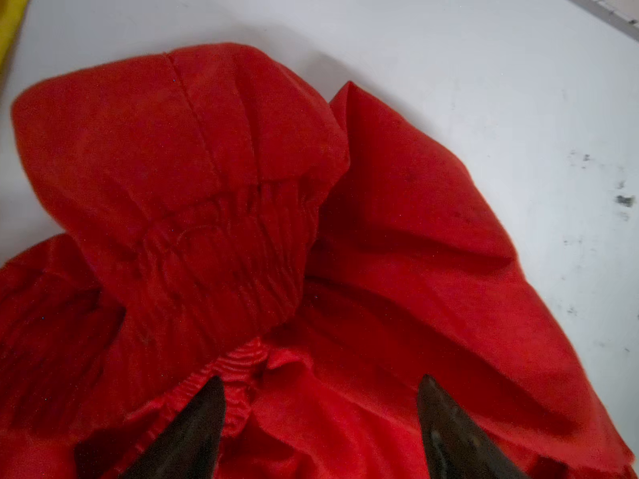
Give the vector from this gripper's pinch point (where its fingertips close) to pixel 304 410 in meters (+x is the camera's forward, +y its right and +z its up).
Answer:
(0.032, -0.006, -0.025)

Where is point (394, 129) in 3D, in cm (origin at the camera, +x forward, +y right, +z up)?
(13.7, 3.8, 5.3)

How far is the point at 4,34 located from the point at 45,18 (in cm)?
1.8

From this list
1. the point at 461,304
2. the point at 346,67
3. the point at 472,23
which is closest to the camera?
the point at 461,304

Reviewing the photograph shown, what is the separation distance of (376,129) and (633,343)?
1.068ft

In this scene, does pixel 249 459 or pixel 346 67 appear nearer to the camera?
pixel 249 459

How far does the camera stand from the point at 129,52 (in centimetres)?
13.6

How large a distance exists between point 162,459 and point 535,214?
10.62 inches

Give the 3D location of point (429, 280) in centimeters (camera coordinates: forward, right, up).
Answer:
(12.3, 5.0, -1.7)

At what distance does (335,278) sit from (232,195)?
6.7 centimetres

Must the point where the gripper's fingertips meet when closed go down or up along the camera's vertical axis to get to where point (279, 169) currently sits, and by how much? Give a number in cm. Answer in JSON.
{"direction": "up", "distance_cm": 7.3}

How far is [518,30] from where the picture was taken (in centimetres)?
20.8

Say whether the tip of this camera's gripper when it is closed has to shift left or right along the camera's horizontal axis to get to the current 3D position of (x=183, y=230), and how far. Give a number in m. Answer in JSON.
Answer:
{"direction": "left", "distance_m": 0.045}

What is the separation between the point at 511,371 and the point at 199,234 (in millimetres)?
137

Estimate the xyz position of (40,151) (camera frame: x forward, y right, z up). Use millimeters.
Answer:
(95, -99, 29)

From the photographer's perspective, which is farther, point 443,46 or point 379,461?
point 443,46

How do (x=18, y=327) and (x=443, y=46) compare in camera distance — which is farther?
(x=443, y=46)

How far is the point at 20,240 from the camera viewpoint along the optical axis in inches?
4.96

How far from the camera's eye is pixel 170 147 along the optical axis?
95 mm

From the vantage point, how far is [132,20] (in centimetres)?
13.6

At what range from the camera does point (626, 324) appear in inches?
9.98

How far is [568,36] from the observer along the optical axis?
0.735ft

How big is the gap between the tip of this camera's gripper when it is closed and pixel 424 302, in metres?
0.062

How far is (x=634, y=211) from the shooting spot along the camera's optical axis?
253 millimetres

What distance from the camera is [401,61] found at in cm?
18.0

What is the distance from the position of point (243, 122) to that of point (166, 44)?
87 mm

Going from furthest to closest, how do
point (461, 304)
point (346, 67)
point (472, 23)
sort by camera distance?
point (472, 23)
point (346, 67)
point (461, 304)
